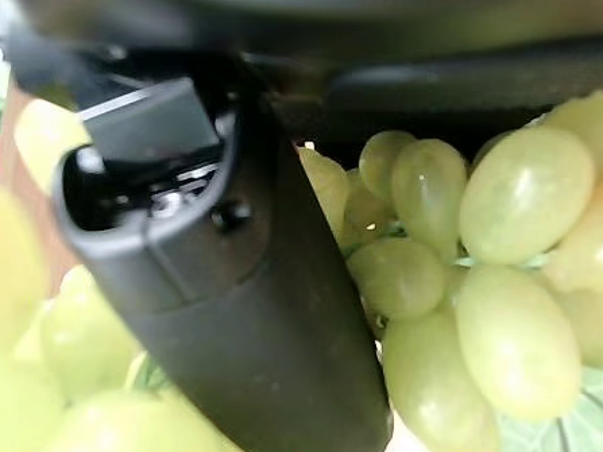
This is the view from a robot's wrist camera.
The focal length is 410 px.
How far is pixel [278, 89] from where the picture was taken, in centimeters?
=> 6
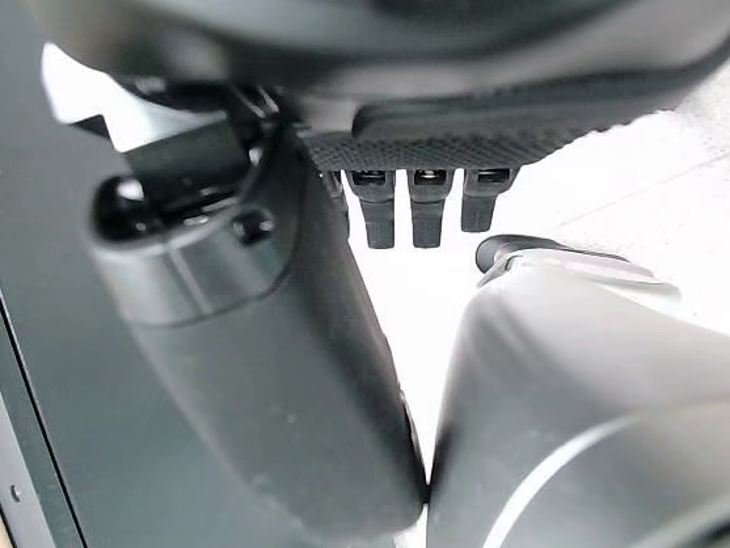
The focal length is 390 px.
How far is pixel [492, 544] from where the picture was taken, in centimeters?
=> 6
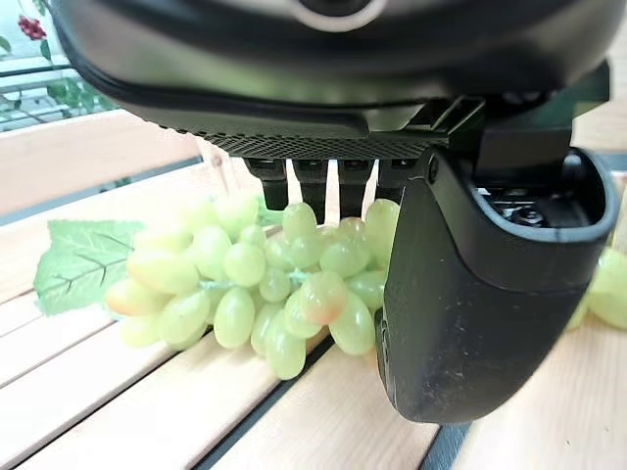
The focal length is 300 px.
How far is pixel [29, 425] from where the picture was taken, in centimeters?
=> 14
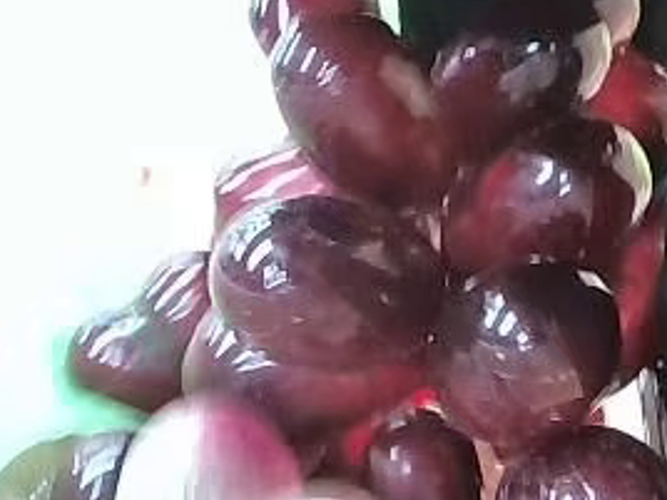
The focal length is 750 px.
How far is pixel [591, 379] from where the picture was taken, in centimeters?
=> 8
